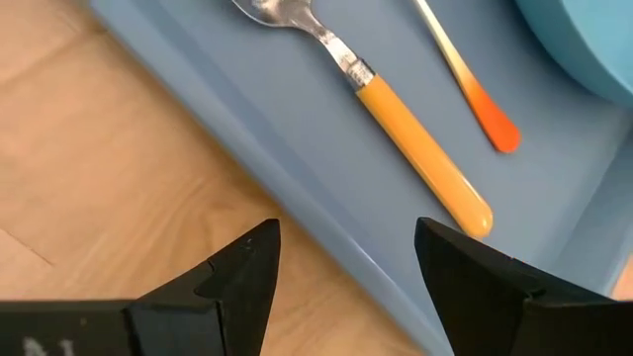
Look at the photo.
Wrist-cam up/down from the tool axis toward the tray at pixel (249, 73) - Up.
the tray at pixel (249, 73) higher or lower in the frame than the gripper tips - Higher.
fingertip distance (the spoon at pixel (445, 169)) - 6.8 cm.
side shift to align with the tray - Left by 3.8 cm.
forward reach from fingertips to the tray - 3.9 cm.
